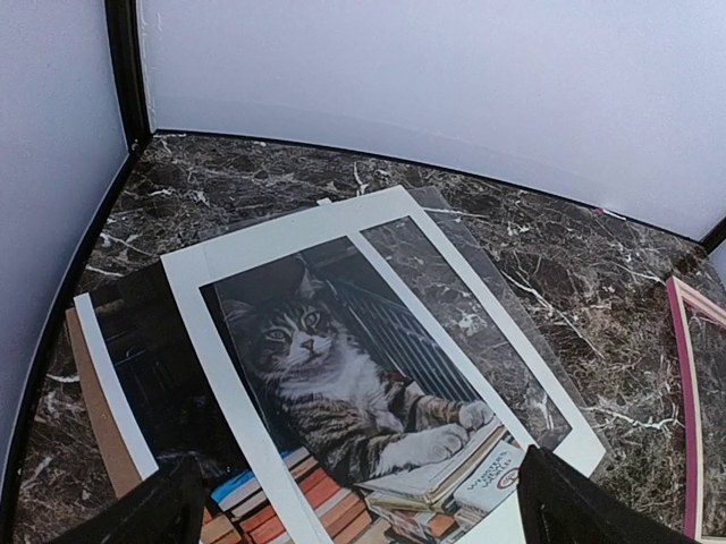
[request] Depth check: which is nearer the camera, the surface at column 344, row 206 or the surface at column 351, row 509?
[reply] surface at column 351, row 509
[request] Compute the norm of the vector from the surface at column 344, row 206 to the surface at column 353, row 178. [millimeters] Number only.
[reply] 57
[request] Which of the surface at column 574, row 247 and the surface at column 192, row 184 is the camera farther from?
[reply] surface at column 574, row 247
